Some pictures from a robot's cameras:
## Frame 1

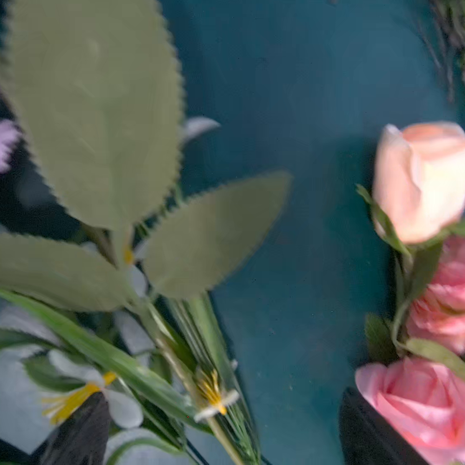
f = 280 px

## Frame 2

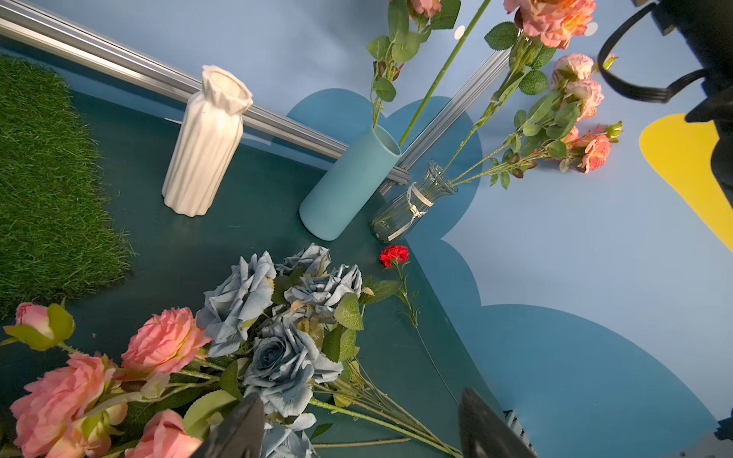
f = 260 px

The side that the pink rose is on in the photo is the left.
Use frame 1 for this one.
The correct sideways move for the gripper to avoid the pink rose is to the left.
